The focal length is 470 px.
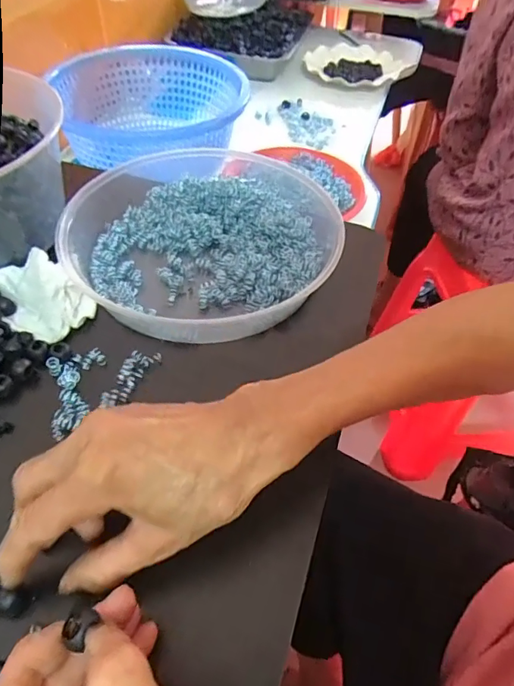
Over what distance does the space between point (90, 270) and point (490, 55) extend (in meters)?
0.603

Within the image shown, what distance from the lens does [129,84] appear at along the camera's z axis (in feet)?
2.494

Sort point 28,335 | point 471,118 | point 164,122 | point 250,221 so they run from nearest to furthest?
point 28,335 < point 250,221 < point 471,118 < point 164,122

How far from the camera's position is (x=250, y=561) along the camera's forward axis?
11.34 inches

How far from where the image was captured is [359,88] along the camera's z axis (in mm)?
901

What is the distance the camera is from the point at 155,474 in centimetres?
21.2

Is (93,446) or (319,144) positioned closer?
(93,446)

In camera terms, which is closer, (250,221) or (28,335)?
(28,335)

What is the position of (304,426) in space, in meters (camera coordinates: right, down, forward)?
(0.024, 0.041, 0.236)

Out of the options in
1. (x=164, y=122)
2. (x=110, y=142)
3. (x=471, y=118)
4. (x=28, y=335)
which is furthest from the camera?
(x=164, y=122)

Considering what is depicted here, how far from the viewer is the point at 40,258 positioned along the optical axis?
0.364 metres

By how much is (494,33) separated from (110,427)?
0.707 meters

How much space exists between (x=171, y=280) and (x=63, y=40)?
0.597m

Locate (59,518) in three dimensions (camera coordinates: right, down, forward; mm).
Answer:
(-89, 79, 213)

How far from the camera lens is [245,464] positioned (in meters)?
0.225

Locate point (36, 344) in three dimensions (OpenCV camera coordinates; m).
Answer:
(-0.157, 0.001, 0.338)

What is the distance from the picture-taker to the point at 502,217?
707mm

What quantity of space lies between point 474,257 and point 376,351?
0.620 meters

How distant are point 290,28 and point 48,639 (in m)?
1.116

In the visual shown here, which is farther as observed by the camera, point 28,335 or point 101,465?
point 28,335

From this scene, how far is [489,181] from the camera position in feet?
2.298

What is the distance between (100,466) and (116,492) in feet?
0.044

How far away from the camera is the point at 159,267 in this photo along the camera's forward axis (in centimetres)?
40.6
